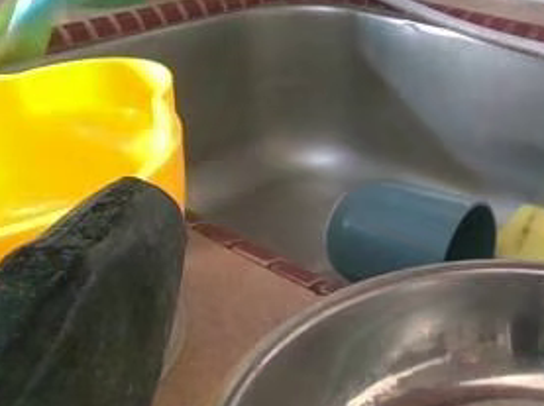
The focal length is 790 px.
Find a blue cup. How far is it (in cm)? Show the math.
Position in the image: (387, 226)
Edge pixels: (326, 238), (489, 209)
Apparent size = √((489 − 326)² + (238 − 209)²) = 166 px
Real size ≈ 10.6 cm
Depth = focal length × real size / apparent size = 790 × 10.6 / 166 = 50.4 cm
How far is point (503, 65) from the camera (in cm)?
55.9
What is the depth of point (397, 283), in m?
0.211
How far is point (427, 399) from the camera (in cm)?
20.2
